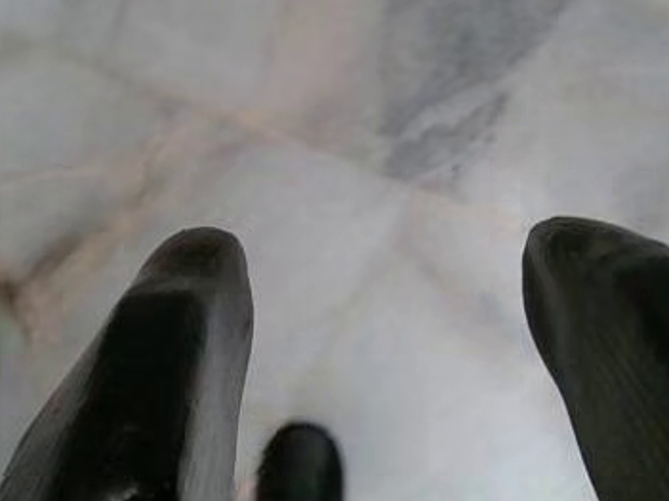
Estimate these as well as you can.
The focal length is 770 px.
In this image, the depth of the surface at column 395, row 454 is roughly 0.65 m.
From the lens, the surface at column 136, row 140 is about 0.69 m away.
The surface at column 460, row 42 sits 0.72 m from the camera.
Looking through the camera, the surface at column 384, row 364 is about 0.66 m away.
